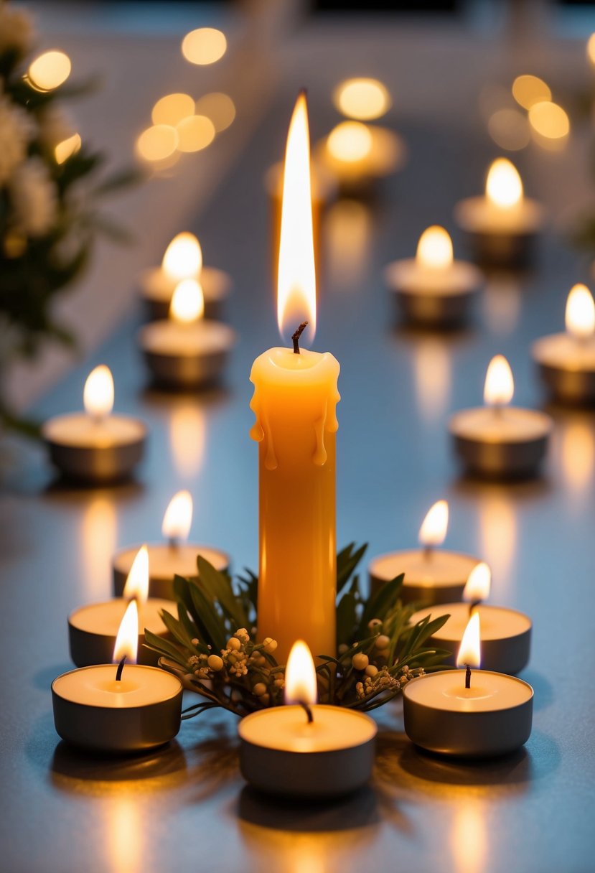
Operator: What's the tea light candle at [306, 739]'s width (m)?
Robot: The tea light candle at [306, 739]: about 0.033 meters.
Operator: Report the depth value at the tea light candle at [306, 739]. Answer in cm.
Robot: 62.1 centimeters.
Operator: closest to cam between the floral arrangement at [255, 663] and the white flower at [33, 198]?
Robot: The floral arrangement is closer to the camera.
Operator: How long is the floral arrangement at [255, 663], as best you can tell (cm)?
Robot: Looks like 9.4 centimeters.
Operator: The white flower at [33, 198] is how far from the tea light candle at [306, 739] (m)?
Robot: roughly 0.444 meters
